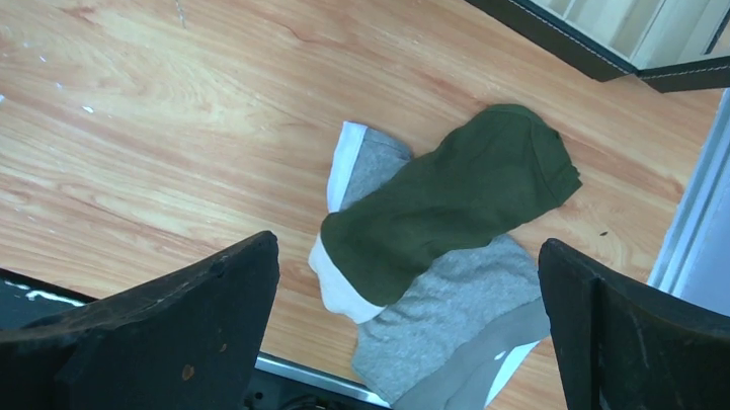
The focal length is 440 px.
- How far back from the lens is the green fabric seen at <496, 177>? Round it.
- 33 cm
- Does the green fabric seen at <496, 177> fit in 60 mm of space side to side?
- no
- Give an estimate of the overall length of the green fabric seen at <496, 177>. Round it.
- 20 cm
